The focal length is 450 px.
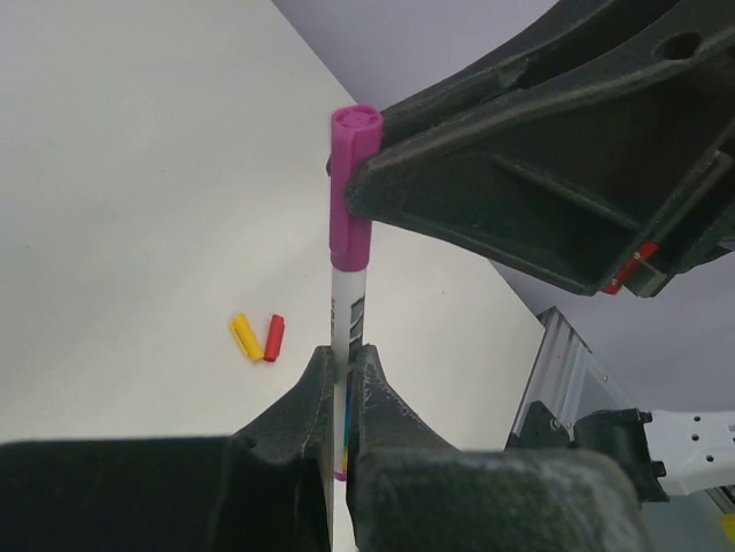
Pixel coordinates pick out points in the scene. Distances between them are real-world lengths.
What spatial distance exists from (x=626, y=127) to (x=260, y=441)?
10.8 cm

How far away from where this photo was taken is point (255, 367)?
375 millimetres

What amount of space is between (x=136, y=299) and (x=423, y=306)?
0.31m

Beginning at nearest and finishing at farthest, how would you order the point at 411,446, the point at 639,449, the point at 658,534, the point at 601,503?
the point at 601,503 < the point at 411,446 < the point at 639,449 < the point at 658,534

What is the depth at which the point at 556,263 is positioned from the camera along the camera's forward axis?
129 mm

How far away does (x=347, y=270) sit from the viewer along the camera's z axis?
0.409 feet

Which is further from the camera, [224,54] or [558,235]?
[224,54]

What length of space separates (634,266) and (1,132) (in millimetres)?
424

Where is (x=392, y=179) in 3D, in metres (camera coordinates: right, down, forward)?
(0.004, -0.022, 0.100)

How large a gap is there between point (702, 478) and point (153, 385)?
447 millimetres

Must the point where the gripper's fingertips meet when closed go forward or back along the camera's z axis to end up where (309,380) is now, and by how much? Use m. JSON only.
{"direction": "back", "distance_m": 0.039}

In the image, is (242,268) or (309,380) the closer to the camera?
(309,380)

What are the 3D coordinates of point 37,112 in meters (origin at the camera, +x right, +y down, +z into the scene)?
(-0.271, -0.135, 0.356)

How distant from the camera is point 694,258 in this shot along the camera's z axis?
12.9cm

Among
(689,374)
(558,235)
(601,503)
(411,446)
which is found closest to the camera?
(601,503)

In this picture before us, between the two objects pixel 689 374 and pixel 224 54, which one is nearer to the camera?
pixel 224 54

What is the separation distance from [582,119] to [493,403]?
485 millimetres

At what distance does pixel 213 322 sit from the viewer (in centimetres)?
36.9

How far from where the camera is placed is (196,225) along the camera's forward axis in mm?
400

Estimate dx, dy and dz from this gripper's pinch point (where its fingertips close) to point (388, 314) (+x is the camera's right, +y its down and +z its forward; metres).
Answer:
(0.025, 0.013, 0.350)

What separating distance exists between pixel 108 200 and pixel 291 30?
0.41m

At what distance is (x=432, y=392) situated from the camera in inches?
19.12

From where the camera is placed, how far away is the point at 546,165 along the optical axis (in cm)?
10.8

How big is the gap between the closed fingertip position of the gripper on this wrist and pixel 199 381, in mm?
236

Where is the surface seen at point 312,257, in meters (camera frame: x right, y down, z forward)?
(-0.063, -0.024, 0.468)

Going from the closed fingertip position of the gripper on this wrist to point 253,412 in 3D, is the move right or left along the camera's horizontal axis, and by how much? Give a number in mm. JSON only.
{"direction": "left", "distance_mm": 88}

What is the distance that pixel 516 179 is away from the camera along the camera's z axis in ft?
0.36
